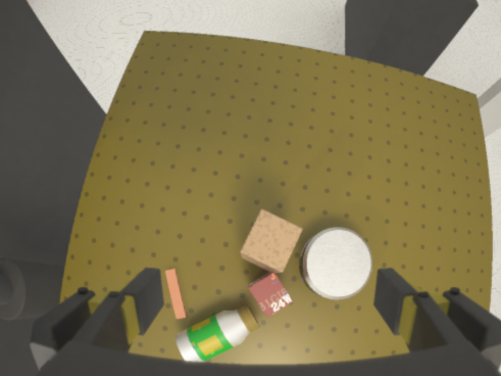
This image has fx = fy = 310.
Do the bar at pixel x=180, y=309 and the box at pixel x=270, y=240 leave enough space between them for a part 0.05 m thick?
Yes
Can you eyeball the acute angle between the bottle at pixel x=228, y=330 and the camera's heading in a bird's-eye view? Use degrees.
60°
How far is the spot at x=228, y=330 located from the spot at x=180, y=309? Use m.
0.07 m
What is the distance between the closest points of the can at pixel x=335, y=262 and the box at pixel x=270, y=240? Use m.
0.02 m
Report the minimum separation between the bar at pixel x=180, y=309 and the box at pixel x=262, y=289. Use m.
0.08 m
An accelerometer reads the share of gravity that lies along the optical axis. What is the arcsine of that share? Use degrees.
74°
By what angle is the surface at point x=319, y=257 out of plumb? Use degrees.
90°
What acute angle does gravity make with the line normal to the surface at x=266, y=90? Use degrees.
0°
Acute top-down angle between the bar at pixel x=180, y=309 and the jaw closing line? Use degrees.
76°
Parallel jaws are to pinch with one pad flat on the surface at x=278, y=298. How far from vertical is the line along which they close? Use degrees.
0°
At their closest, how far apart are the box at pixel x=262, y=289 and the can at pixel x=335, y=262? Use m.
0.03 m
